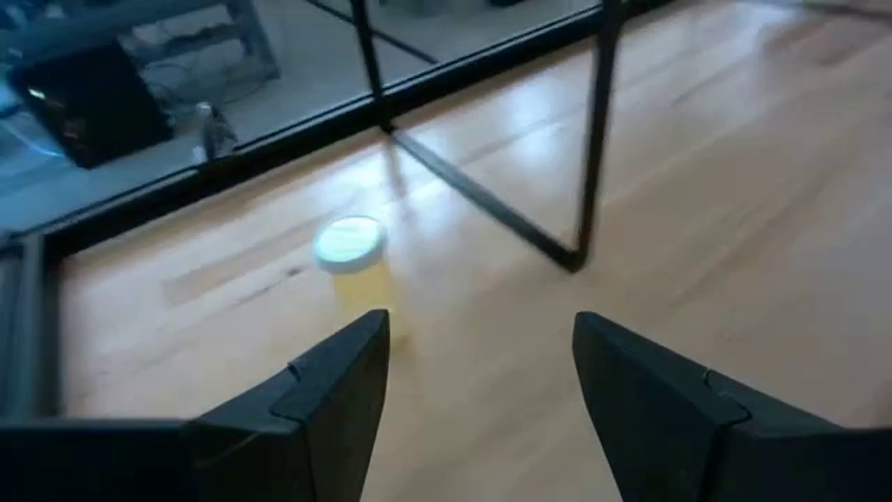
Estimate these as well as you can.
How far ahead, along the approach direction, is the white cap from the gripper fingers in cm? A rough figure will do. 6 cm from the fingertips.
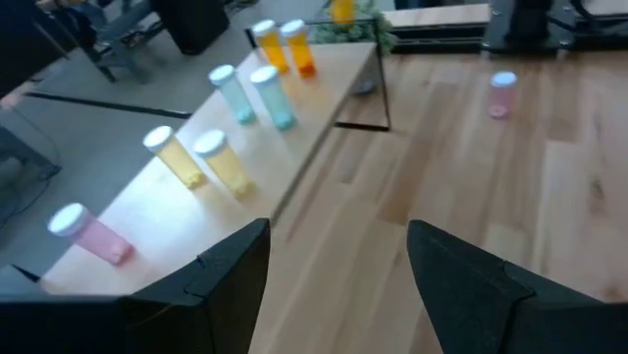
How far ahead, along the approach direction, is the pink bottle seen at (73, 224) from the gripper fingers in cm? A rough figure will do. 12 cm from the fingertips.
